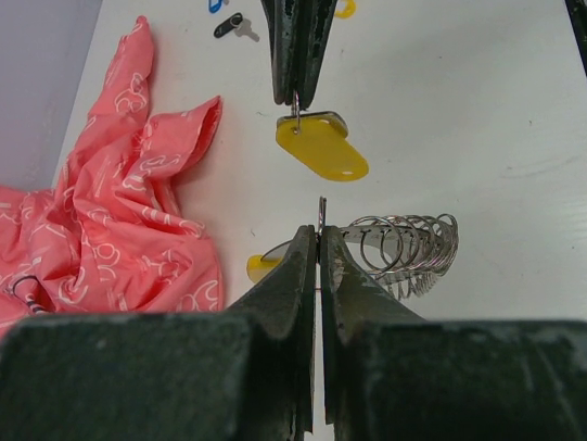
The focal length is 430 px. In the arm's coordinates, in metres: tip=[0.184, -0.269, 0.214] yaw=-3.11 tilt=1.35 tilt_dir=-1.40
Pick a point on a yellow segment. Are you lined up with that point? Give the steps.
Yellow segment: at (320, 147)
Spot straight below the gripper: (460, 303)
Gap right in the image ≈ 0.009 m, ignoring height (the point only appears left of the landing spot because of the viewpoint)
Gap up in the image ≈ 0.026 m
Image right, in the arm's axes = (cos(yaw), sin(yaw)) = (cos(-3.11), sin(-3.11)) = (-1.000, -0.032)
Image up, in the arm's axes = (-sin(yaw), cos(yaw)) = (0.032, -1.000)
Move = gap right * image right + gap up * image up = 0.009 * (-1.000, -0.032) + 0.026 * (0.032, -1.000) = (-0.008, -0.026) m
New position = tip + move = (0.184, -0.269) + (-0.008, -0.026) = (0.176, -0.295) m
Distance to move = sqrt((-0.008)^2 + (-0.026)^2) = 0.027 m
Lined up (within 0.02 m)? 0.027 >= 0.02, so no
